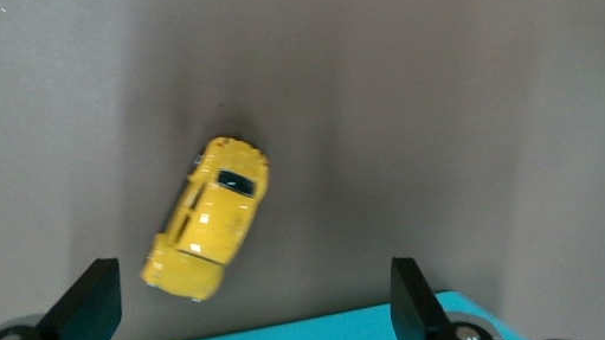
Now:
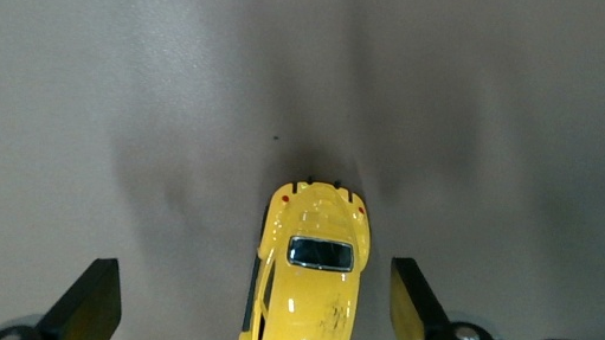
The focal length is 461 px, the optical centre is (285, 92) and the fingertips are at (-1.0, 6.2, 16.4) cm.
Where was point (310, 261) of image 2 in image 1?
[230, 185]
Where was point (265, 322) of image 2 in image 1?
[188, 221]
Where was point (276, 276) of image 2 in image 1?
[204, 191]
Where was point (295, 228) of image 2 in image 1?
[224, 164]
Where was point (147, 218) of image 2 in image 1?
[131, 138]
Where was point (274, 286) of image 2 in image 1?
[201, 197]
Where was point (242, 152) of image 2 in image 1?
[196, 108]
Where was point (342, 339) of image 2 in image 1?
[237, 239]
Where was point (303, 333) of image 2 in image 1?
[214, 230]
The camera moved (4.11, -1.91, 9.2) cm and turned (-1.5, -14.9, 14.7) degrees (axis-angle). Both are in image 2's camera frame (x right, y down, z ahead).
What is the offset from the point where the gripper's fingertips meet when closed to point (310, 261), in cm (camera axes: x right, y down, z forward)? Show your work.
In image 1: (230, 185)
Lens distortion: small
With the camera's turn undone = (230, 185) rotated by (1.5, 14.9, -14.7) degrees = (373, 169)
Parallax in y = 169 − 261 = -92 px
Pixels from centre = 169 − 92 = 77 px
Depth = (focal length × move down − pixels from centre × move ahead) / parallax = (461 × (-1.91) − 77 × 9.2) / (-92) = (-880.51 − 708.4) / (-92) = -1588.91 / (-92) = 17.3 cm
Right of the camera = (x − centre x) × depth / focal length = (310 − 285) × 17.3 / 461 = 0.9 cm
Down from the camera = (y − centre y) × depth / focal length = (261 − 92) × 17.3 / 461 = 6.3 cm
From the fingertips = (right, down, depth) − fingertips = (0.9, 6.3, 17.3) − (-1.0, 6.2, 16.4) = (1.9, 0.1, 0.9) cm
Between the fingers? maybe
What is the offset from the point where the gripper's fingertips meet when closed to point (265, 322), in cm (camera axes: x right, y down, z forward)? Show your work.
In image 1: (188, 221)
Lens distortion: small
With the camera's turn undone = (188, 221) rotated by (1.5, 14.9, -14.7) degrees = (342, 212)
Parallax in y = 212 − 322 = -110 px
Pixels from centre = 212 − 92 = 120 px
Depth = (focal length × move down − pixels from centre × move ahead) / parallax = (461 × (-1.91) − 120 × 9.2) / (-110) = (-880.51 − 1104) / (-110) = -1984.51 / (-110) = 18.0 cm
Right of the camera = (x − centre x) × depth / focal length = (265 − 285) × 18.0 / 461 = -0.8 cm
Down from the camera = (y − centre y) × depth / focal length = (322 − 92) × 18.0 / 461 = 9.0 cm
From the fingertips = (right, down, depth) − fingertips = (-0.8, 9.0, 18.0) − (-1.0, 6.2, 16.4) = (0.2, 2.8, 1.6) cm
Between the fingers? no
